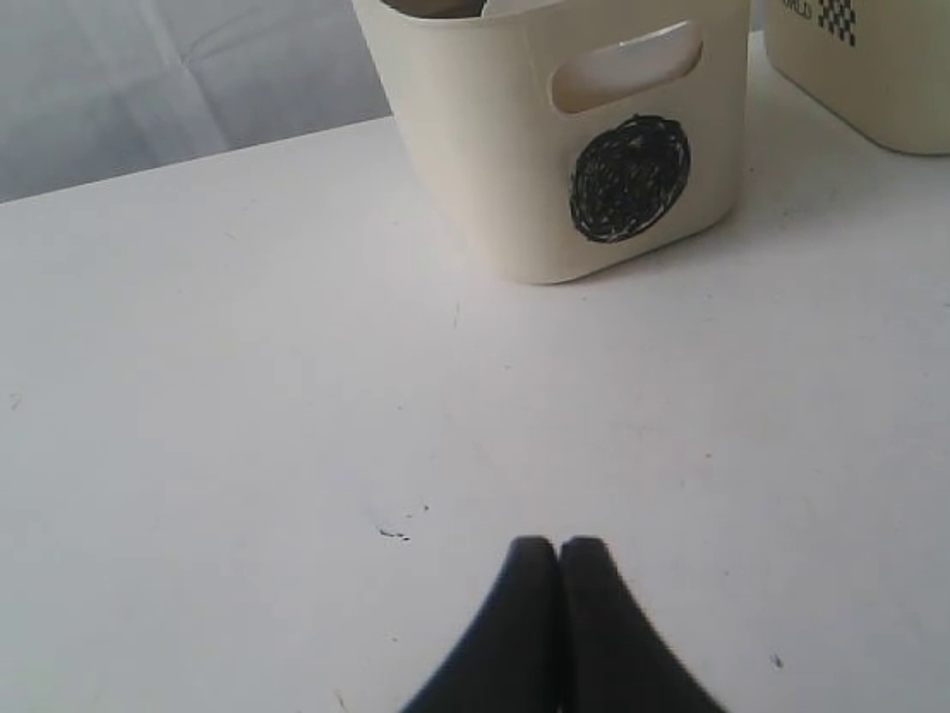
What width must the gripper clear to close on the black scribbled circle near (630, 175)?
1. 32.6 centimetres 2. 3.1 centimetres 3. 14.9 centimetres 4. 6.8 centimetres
4
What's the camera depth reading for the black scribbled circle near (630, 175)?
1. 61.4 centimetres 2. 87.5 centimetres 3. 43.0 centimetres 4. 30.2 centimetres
3
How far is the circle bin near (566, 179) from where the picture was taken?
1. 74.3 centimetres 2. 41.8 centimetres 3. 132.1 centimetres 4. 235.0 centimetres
2
